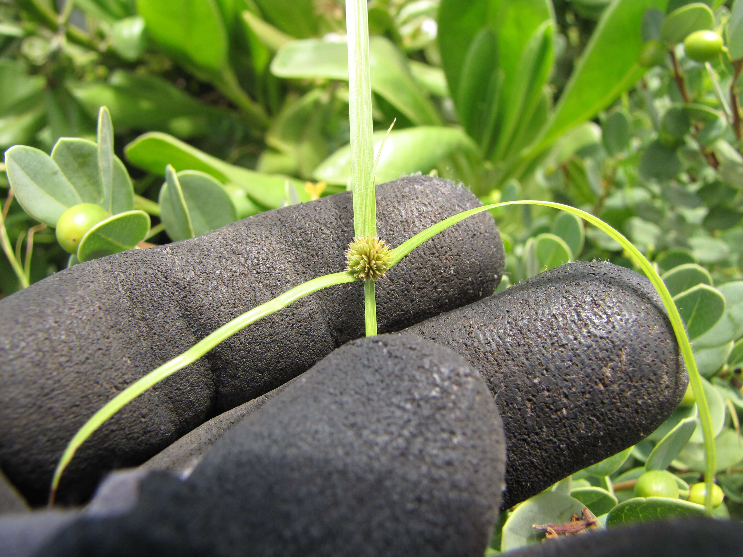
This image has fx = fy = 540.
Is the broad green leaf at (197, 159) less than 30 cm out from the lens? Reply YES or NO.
YES.
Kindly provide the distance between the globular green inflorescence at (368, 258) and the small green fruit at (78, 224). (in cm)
5.4 cm.
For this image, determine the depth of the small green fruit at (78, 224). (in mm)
98 mm.
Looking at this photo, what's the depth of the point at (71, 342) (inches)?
3.1 in.
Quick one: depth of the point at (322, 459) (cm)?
6.7 cm.
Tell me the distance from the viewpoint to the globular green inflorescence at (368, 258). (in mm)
86 mm.
